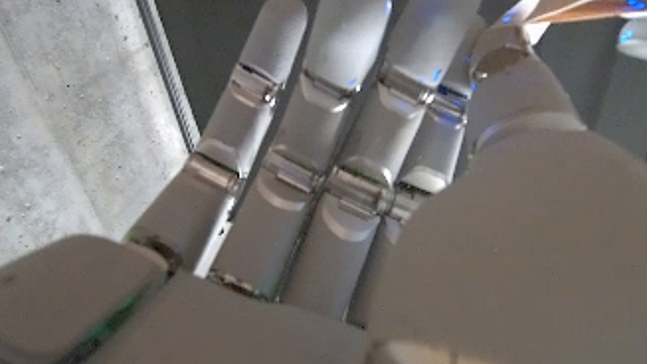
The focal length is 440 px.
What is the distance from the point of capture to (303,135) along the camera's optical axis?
11.5 centimetres

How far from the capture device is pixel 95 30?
0.693 metres

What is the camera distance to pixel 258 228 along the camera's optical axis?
0.110m

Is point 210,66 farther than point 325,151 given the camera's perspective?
Yes

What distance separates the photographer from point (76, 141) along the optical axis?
0.685m

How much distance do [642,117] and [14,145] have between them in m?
0.819

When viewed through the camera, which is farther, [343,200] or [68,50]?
[68,50]

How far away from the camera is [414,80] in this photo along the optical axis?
0.112 meters

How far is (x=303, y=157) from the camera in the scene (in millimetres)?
115

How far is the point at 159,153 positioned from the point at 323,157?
0.821m

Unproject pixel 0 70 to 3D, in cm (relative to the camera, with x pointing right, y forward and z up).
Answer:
(-39.8, 56.4, 12.6)

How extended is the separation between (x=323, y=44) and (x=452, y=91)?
37 mm

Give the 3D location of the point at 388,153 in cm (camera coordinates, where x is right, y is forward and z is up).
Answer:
(1.7, 11.5, 0.7)

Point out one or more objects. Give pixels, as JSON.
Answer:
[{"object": "strip", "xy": [614, 8]}]

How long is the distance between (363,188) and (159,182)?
2.747ft

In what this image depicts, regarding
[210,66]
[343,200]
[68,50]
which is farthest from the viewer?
[210,66]

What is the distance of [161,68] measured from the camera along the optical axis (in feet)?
2.599

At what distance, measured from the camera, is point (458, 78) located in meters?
0.120
